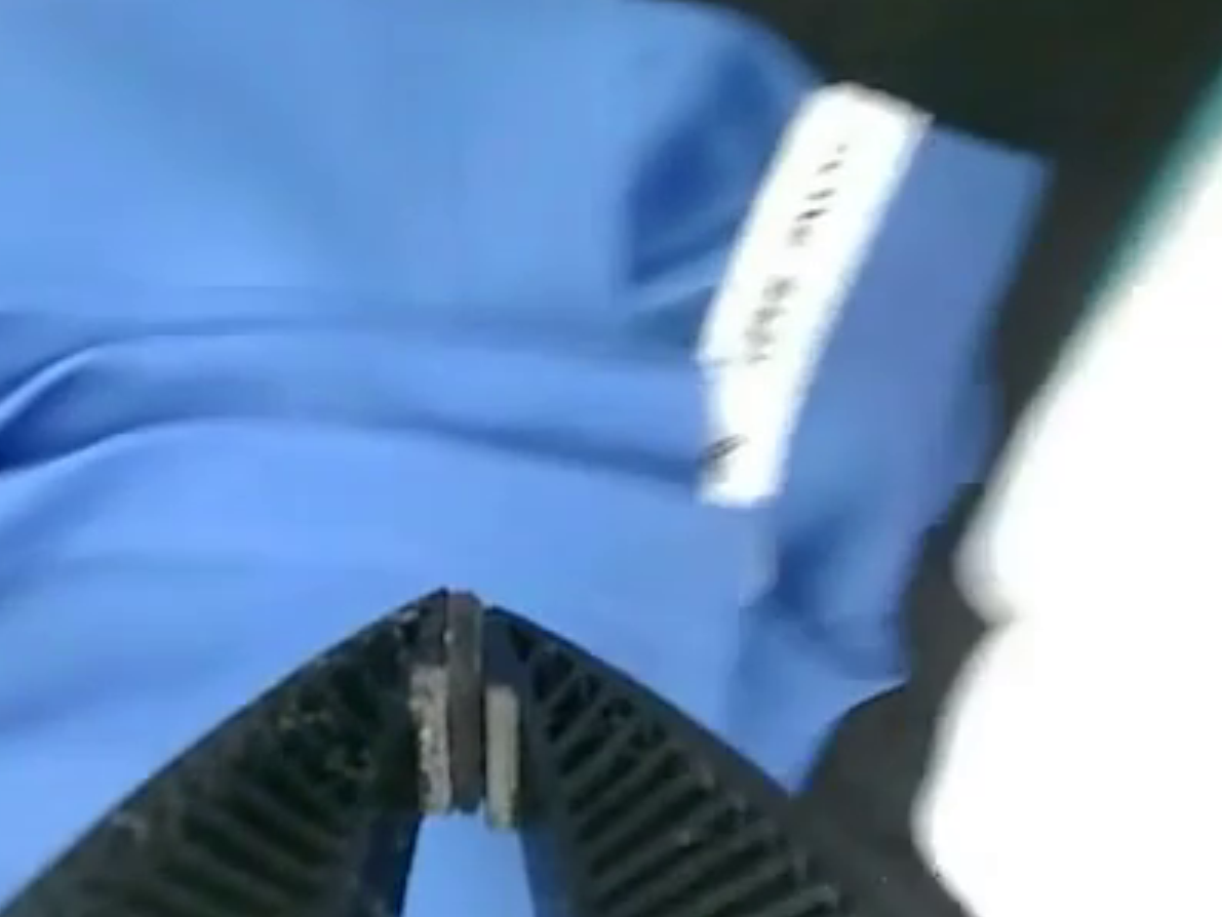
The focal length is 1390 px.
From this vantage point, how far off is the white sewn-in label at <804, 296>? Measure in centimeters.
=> Depth: 16.3 cm.
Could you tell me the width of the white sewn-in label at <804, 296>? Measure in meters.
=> It measures about 0.014 m.
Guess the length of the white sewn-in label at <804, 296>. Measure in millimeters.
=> 51 mm, roughly.
